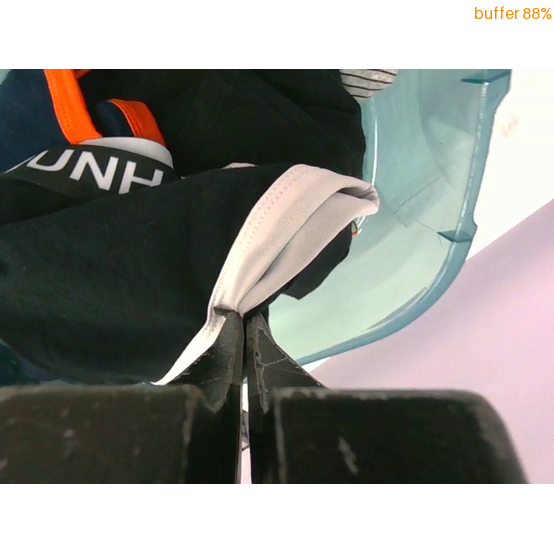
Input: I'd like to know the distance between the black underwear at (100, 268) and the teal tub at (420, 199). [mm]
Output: 227
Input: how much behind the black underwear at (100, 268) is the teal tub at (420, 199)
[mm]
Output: 132
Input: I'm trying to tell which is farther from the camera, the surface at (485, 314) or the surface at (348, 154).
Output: surface at (485, 314)
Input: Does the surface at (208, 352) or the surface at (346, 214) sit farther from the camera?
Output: surface at (346, 214)
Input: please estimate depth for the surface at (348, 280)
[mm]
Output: 365
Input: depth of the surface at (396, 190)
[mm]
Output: 305
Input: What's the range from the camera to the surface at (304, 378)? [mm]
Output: 84
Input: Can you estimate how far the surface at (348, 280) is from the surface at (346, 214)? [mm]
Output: 215
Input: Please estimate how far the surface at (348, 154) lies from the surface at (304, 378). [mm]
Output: 165
